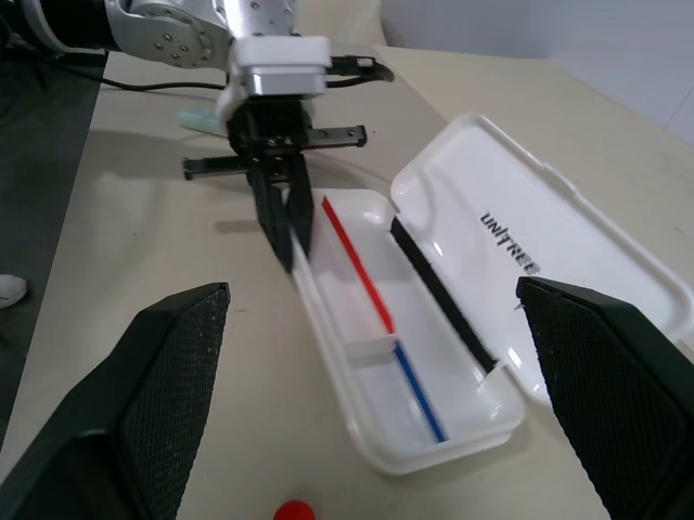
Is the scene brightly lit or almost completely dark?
Brightly lit

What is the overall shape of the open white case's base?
A rectangle with rounded corners

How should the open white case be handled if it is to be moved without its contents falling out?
Close the lid first and keep the case level while moving it.

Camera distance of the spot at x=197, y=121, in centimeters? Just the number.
37.2

